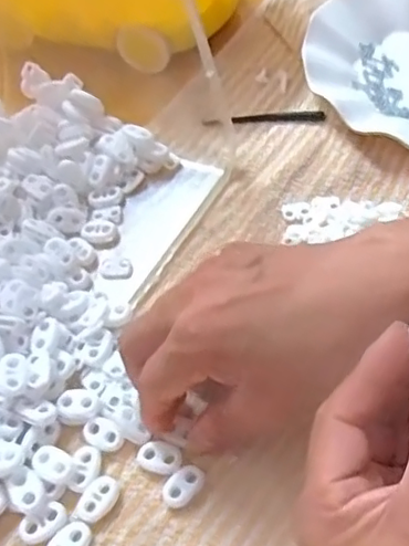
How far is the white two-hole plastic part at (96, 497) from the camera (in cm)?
31.9
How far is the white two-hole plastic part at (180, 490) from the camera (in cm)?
32.3
